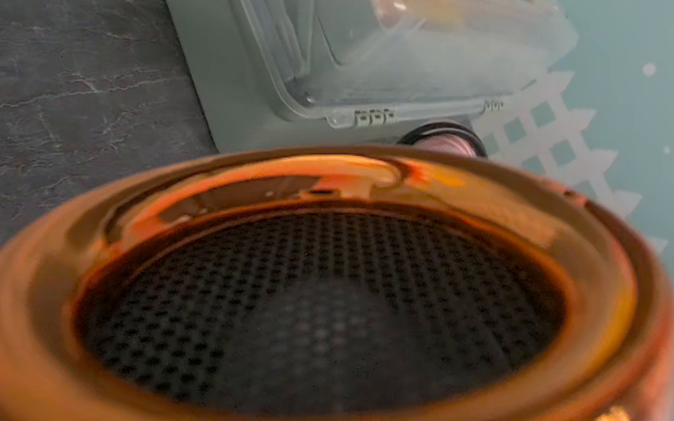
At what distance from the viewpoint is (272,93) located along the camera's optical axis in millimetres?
355

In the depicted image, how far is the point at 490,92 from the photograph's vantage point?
0.57 metres

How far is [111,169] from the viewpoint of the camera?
363 mm

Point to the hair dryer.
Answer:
[323,301]

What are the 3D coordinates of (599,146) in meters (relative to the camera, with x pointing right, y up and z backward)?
(0.371, 0.089, -0.736)

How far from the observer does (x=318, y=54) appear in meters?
0.35

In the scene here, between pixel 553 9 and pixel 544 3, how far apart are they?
1.6cm

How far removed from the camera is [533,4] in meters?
0.49

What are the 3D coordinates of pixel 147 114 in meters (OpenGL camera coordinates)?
(-0.150, 0.073, -0.398)

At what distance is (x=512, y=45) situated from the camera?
480 millimetres

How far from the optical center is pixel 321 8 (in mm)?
333

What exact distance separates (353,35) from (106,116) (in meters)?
0.19

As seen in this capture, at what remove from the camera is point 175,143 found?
0.41m
